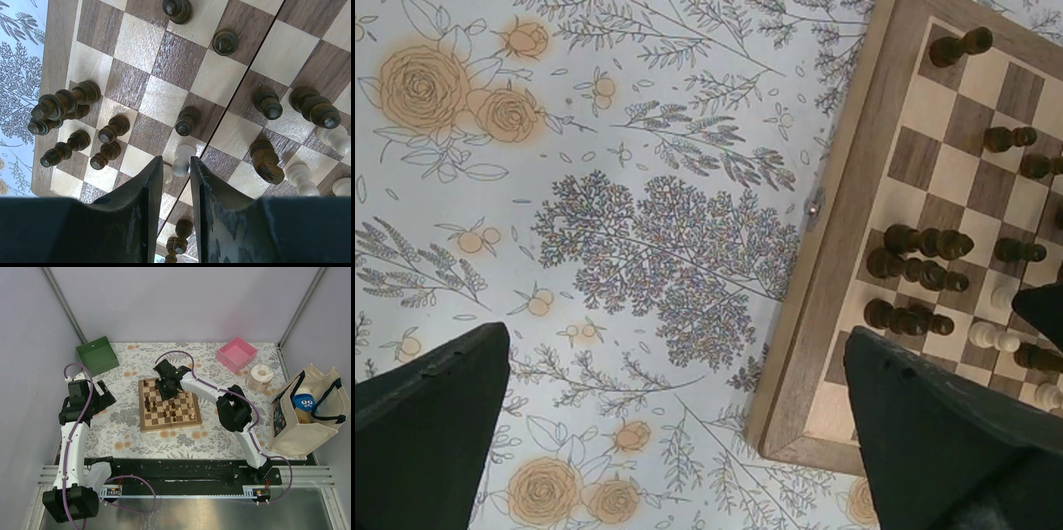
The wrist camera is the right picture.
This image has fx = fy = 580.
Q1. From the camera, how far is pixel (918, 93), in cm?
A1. 33.5 centimetres

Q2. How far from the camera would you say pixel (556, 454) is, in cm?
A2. 31.2 centimetres

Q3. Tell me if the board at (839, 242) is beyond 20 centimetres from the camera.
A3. Yes

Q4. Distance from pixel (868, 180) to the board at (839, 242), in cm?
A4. 3.9 centimetres

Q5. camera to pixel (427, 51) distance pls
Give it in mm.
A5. 269 millimetres

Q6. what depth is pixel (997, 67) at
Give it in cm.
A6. 35.1 centimetres

